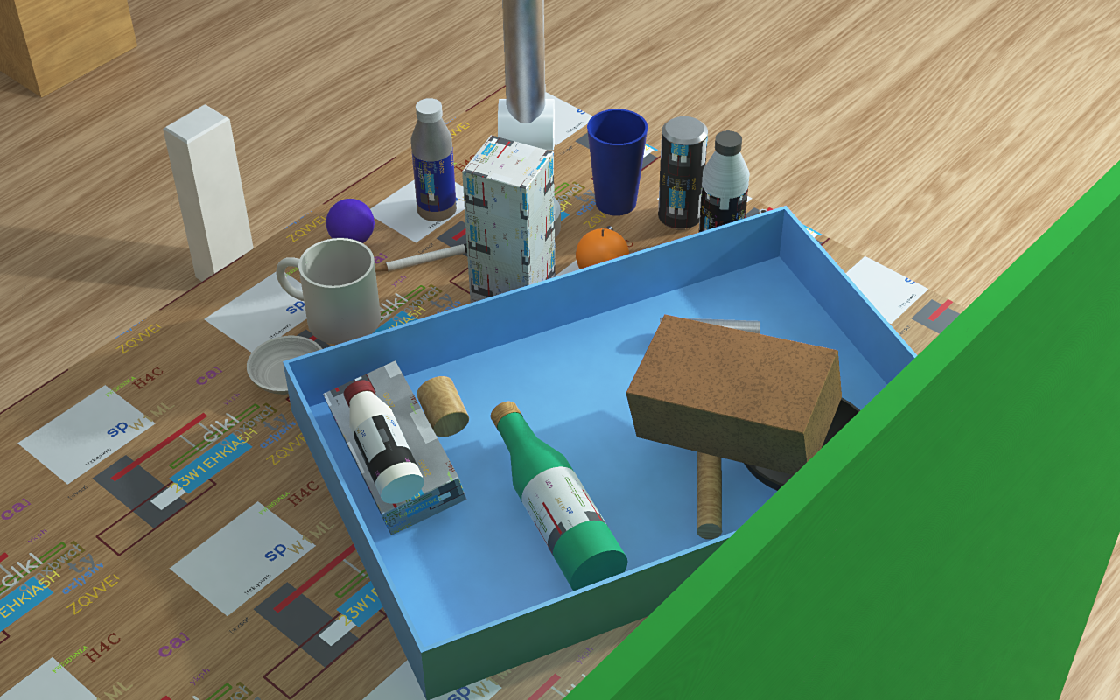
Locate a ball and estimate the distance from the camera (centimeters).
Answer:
[350,220], 189.8 centimeters

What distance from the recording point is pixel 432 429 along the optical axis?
1.663m

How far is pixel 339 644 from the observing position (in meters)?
1.531

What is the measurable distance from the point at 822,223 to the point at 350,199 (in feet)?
5.512

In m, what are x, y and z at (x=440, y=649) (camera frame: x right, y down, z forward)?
(-0.105, 0.265, 1.443)

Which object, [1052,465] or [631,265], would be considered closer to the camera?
[1052,465]

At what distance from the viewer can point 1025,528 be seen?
1504mm

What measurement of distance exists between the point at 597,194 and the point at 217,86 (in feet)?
6.658

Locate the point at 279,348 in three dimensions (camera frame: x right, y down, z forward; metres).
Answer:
(-0.309, -0.001, 1.799)

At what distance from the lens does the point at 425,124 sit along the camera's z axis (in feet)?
6.182

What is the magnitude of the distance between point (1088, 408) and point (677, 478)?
0.415m

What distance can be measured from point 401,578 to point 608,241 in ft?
1.598

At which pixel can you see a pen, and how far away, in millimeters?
(423, 258), 1909 millimeters

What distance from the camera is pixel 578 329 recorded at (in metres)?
1.829

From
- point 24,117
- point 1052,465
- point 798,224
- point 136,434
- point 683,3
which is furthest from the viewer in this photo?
point 683,3

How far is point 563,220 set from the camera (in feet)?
6.465

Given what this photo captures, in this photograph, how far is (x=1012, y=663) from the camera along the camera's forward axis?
177.1cm

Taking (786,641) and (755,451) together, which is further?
(755,451)

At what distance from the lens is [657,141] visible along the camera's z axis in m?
3.604
